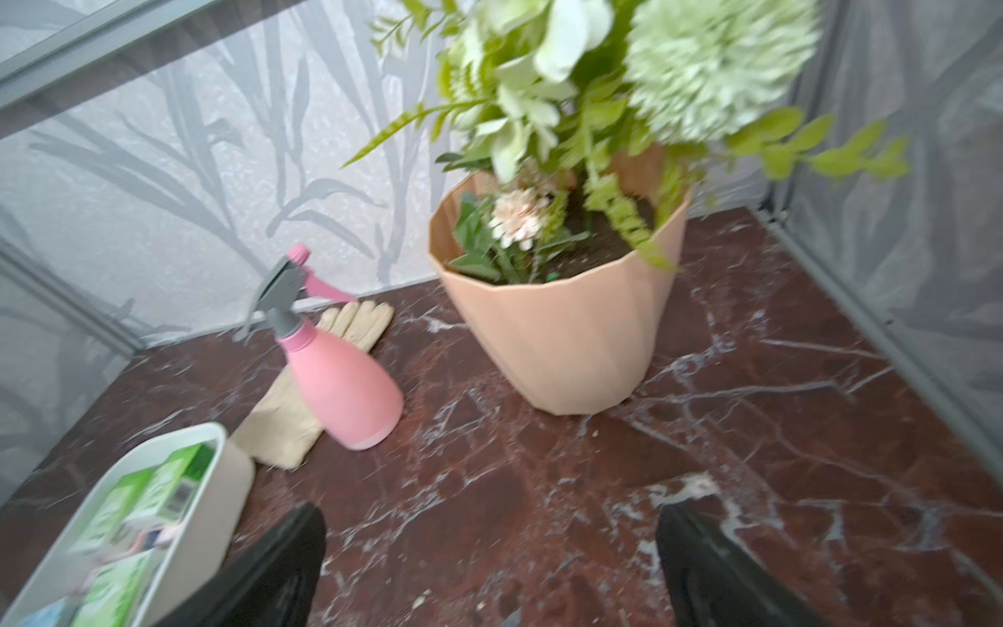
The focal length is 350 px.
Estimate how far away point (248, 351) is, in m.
0.595
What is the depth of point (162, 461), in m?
0.411
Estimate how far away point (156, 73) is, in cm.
43.7
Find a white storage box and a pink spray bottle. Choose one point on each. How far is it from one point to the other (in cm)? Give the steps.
White storage box: pixel (196, 552), depth ≈ 33.1 cm
Pink spray bottle: pixel (350, 393), depth ≈ 35.5 cm
Offset across the image ≈ 19.1 cm
Depth offset = 35.5 - 33.1 = 2.4 cm
Total distance = √(offset across the image² + depth offset²) = √(19.1² + 2.4²) = 19.3 cm
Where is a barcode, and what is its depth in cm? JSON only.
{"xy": [179, 501], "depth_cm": 34.4}
